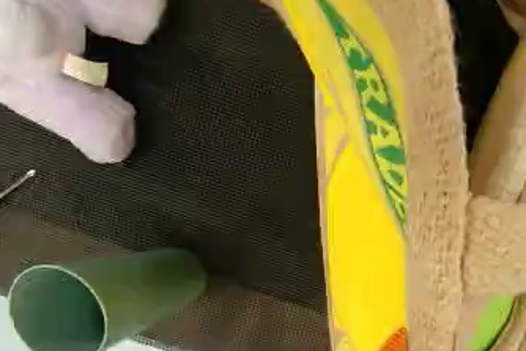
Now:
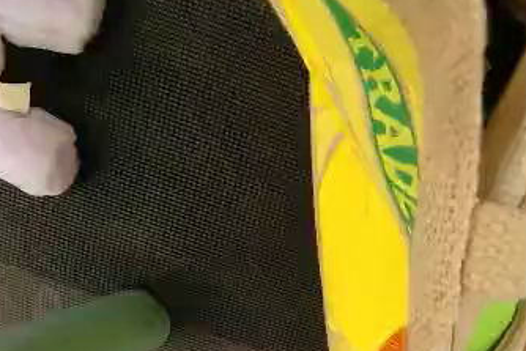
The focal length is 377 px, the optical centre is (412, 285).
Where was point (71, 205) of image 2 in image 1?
[126, 174]
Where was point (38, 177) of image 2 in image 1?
[104, 143]
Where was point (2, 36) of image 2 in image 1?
[86, 26]
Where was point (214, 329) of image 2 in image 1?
[245, 284]
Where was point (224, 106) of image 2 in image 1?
[261, 89]
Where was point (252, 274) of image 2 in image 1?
[280, 233]
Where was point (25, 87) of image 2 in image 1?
[104, 65]
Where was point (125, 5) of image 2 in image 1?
[181, 8]
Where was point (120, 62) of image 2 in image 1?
[175, 54]
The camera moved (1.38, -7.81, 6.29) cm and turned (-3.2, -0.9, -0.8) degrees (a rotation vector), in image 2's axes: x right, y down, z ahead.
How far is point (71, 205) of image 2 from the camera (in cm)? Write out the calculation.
In image 1: (126, 174)
Lens distortion: too large to triangulate
Depth ≈ 37.4 cm
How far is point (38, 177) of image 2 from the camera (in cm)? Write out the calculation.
In image 1: (104, 143)
Lens distortion: too large to triangulate
Depth ≈ 31.9 cm
